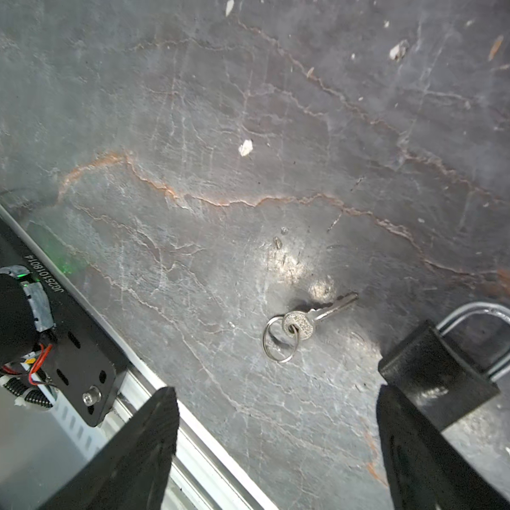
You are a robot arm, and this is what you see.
Q: If every pixel's x is replaced by image width minus x, does the small black padlock @ x=447, y=366 then sit to the right or left of the loose silver key @ x=312, y=318?
[1] right
[2] left
A: [2]
Q: Measuring sideways from the small black padlock @ x=447, y=366, which edge of the frame, left or right, could a ruler reach in the shortest distance?
[1] right
[2] left
A: [1]
